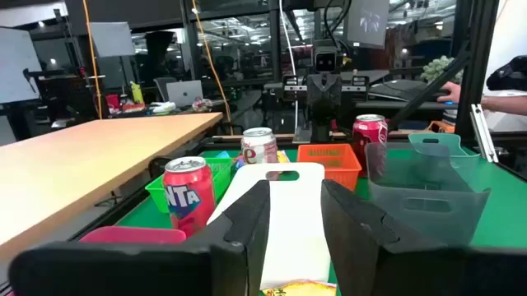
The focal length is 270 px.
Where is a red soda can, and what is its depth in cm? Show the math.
Location: (187, 179)
Endpoints: (167, 200), (212, 191)
Apparent span = √((212 - 167)² + (200 - 191)²) = 46 px
Physical span ≈ 5.9 cm
Distance from the camera = focal length · physical span / apparent span = 270 · 5.9 / 46 = 34.6 cm
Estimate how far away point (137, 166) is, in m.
0.693
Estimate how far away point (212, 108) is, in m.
2.228
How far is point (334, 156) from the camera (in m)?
0.603
